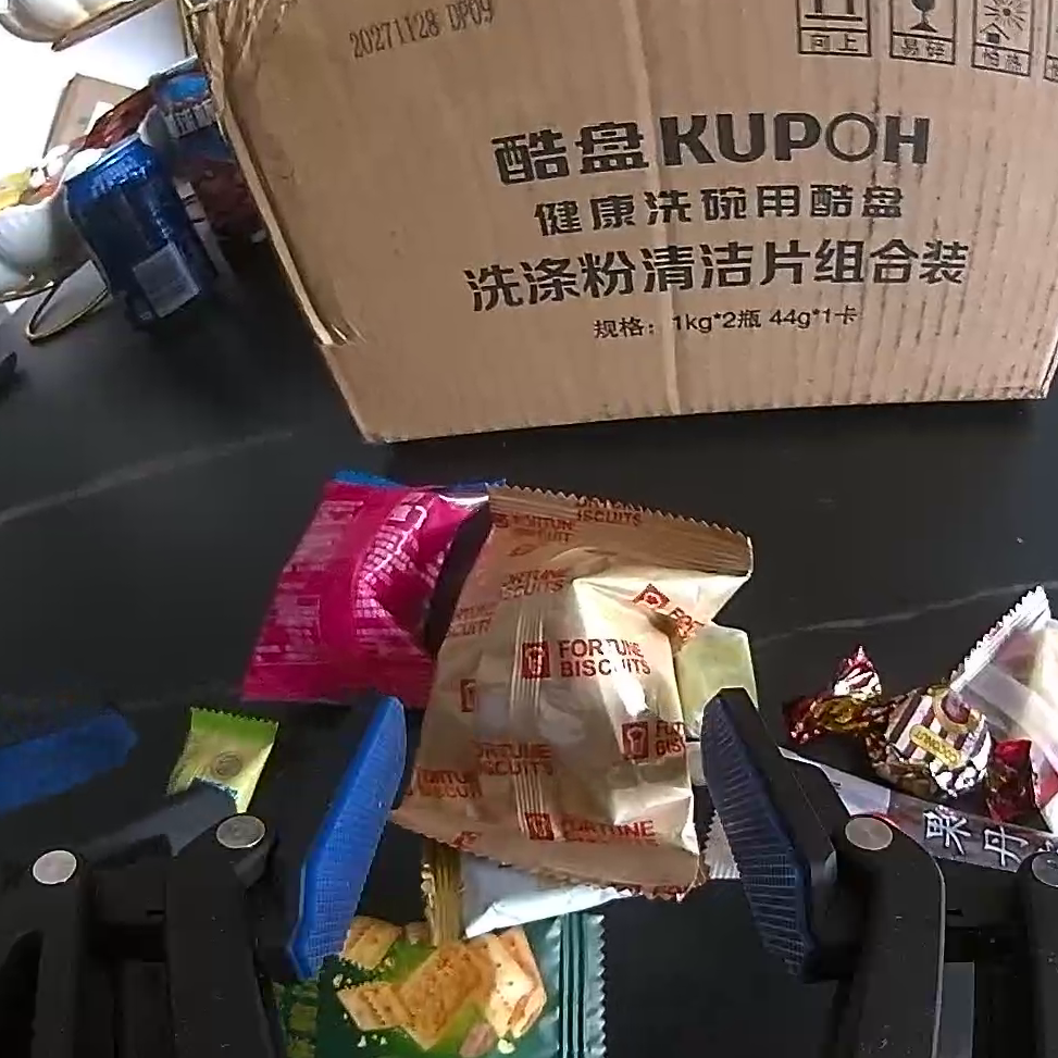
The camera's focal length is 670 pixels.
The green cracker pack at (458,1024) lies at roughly 10 centimeters from the camera.
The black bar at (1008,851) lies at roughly 10 centimeters from the camera.
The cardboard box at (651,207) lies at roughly 15 centimeters from the camera.
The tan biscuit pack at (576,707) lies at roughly 12 centimeters from the camera.
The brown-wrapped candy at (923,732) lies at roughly 12 centimeters from the camera.
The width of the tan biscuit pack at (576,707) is 5 centimeters.
